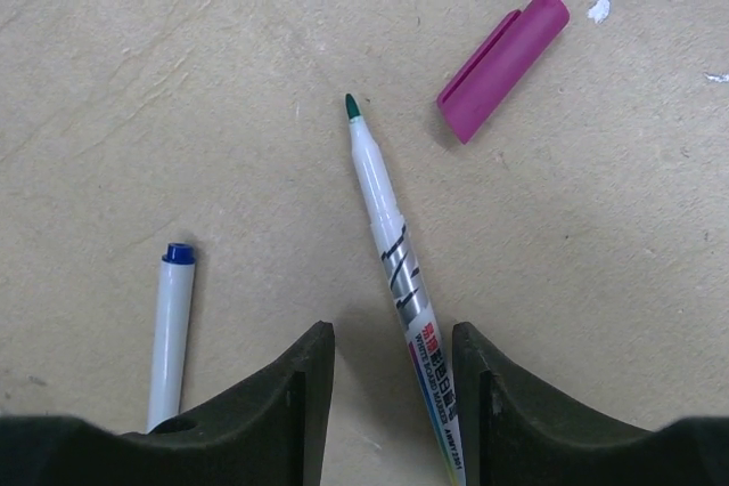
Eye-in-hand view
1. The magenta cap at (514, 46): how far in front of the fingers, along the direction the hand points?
1.8 in from the fingertips.
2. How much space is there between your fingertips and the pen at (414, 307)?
Roughly 0.5 in.
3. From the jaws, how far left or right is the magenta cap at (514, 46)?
About 1.3 in to the right, I think.
